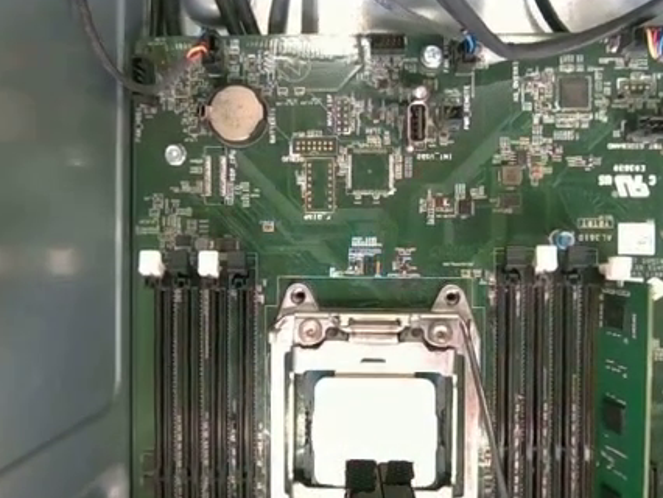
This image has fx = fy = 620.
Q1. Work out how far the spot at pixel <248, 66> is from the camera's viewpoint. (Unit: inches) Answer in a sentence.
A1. The spot at pixel <248, 66> is at a depth of 9.0 inches.

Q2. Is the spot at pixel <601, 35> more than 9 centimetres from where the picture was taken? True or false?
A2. True.

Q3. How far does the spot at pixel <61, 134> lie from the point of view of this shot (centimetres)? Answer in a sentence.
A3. The camera is separated from the spot at pixel <61, 134> by 18.5 centimetres.

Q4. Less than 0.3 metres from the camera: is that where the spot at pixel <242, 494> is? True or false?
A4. True.

